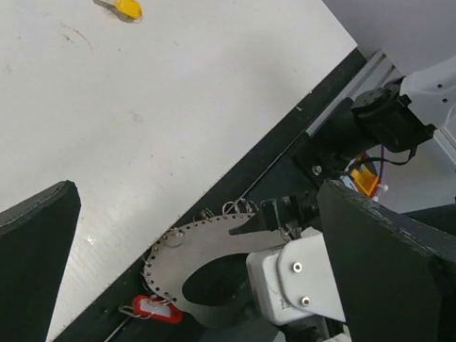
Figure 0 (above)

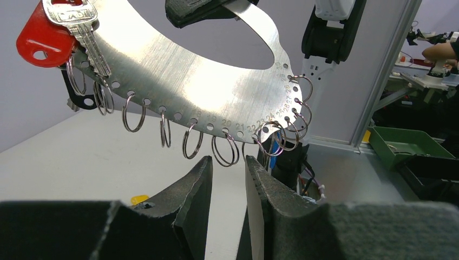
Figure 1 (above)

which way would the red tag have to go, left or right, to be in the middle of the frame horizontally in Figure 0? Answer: right
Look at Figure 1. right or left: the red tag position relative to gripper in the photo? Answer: left
